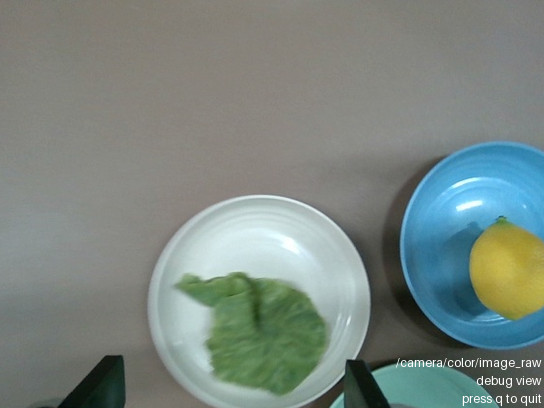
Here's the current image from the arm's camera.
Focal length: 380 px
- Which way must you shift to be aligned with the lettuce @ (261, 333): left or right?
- Right
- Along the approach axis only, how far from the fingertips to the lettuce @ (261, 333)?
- About 174 mm
